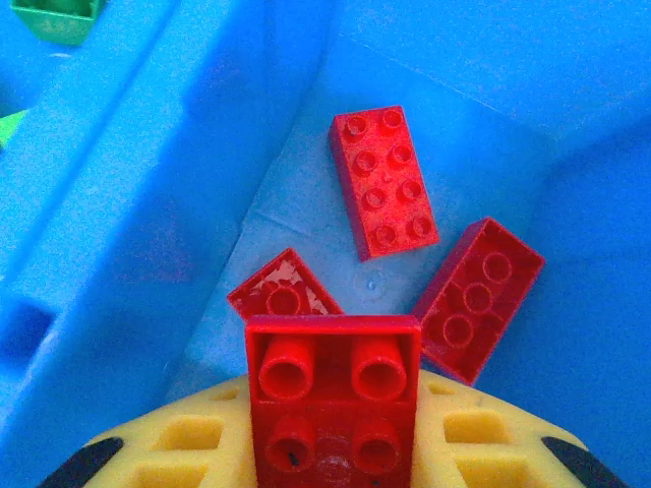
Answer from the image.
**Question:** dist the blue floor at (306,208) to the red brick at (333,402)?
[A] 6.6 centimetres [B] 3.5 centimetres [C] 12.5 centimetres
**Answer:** C

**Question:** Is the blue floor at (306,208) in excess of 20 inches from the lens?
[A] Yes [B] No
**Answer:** B

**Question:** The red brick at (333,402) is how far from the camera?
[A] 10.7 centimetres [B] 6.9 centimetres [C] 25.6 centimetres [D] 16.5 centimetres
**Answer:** B

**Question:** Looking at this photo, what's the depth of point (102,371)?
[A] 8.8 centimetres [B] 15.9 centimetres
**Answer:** A

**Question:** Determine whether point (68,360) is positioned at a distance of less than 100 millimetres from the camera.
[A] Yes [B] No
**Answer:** A

